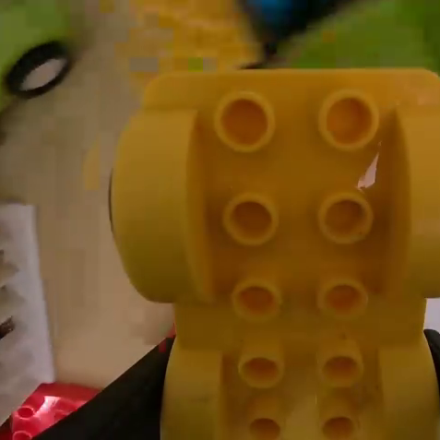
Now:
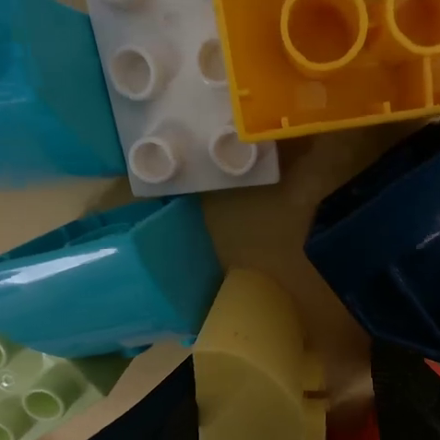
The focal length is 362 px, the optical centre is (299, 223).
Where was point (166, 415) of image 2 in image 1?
on the gripper
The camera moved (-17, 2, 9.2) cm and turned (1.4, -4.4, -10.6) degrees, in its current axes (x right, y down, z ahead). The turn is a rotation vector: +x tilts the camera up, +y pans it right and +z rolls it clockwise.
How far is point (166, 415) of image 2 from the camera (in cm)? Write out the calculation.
In image 1: it moves with the camera, so can't triangulate
Depth by eye ≈ 5.7 cm
